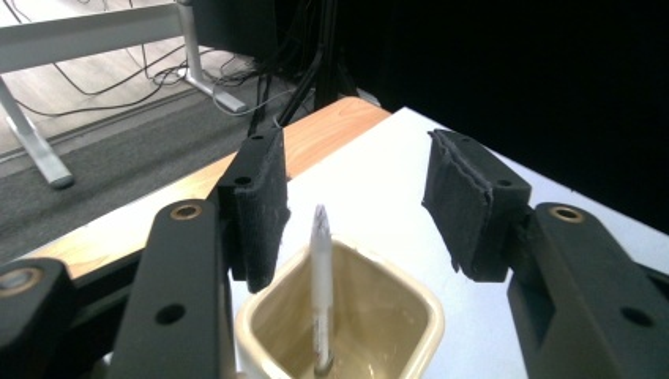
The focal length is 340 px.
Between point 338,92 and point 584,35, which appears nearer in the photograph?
point 584,35

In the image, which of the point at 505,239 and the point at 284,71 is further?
the point at 284,71

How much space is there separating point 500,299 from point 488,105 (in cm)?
93.7

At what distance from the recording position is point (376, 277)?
0.187 meters

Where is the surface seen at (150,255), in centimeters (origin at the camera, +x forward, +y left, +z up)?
(6.4, 3.5, -1.2)

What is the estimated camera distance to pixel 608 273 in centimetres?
6.1

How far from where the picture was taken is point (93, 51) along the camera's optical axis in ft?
4.357

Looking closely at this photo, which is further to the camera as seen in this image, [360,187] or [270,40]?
[270,40]

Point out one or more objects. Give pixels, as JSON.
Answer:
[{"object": "pen", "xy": [319, 297]}]

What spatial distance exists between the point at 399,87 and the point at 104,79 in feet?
4.726

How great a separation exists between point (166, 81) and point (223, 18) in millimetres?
431

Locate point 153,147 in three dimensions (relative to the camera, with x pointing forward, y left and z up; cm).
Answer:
(137.3, 72.8, 16.9)

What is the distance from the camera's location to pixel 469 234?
0.309 ft

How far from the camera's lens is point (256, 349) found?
144 mm

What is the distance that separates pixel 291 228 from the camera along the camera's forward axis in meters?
0.329

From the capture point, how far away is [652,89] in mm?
802

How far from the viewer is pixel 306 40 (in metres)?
1.595

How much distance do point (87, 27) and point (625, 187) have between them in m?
1.850
